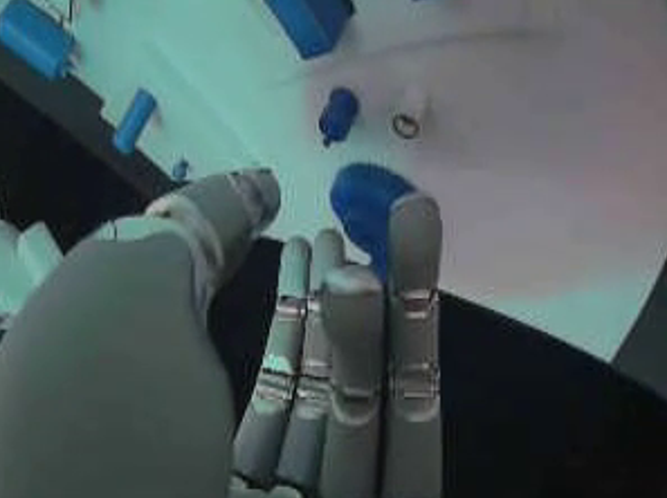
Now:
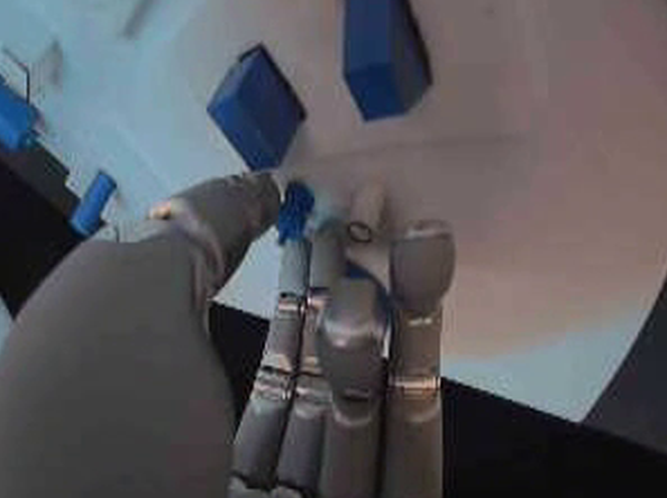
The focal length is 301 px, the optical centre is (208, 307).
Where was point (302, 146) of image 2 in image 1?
[350, 42]
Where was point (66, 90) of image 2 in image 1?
[108, 10]
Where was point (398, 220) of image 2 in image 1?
[439, 122]
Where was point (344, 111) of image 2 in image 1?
[391, 6]
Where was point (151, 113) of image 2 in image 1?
[199, 21]
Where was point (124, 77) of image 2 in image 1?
out of view
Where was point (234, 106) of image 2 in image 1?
out of view
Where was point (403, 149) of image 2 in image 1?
[445, 44]
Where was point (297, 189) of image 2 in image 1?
[342, 96]
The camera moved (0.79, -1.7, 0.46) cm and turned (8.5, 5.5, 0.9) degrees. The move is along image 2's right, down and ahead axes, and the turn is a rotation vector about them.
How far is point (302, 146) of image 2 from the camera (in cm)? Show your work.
Match in image 1: (350, 42)
Lens distortion: too large to triangulate
Depth ≈ 8.7 cm
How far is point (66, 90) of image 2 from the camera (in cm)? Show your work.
Match in image 1: (108, 10)
Lens distortion: too large to triangulate
Depth ≈ 14.5 cm
